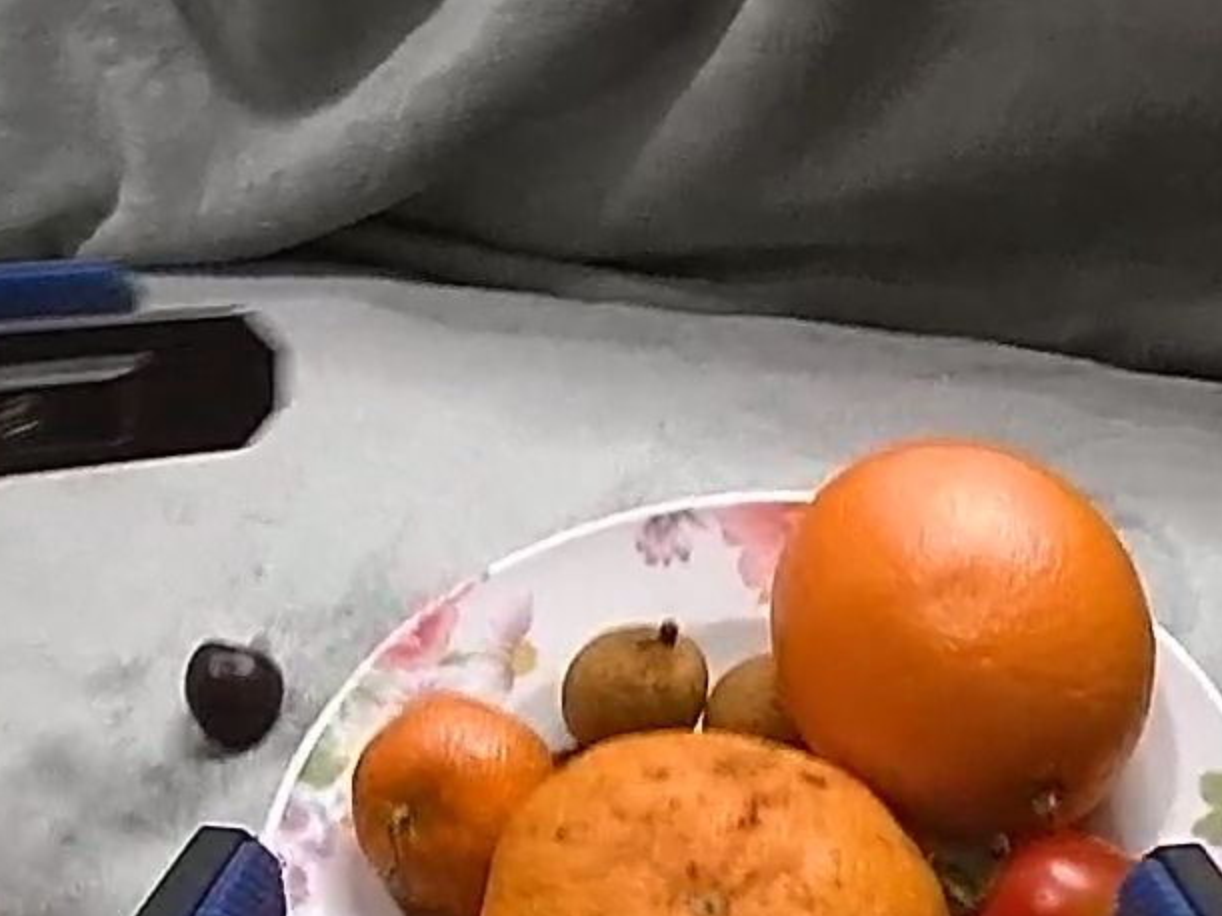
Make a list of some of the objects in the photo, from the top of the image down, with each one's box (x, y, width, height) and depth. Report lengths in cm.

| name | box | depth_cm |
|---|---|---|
| large orange mandarin | [770, 442, 386, 400] | 18.4 |
| dark grape | [184, 640, 102, 112] | 26.6 |

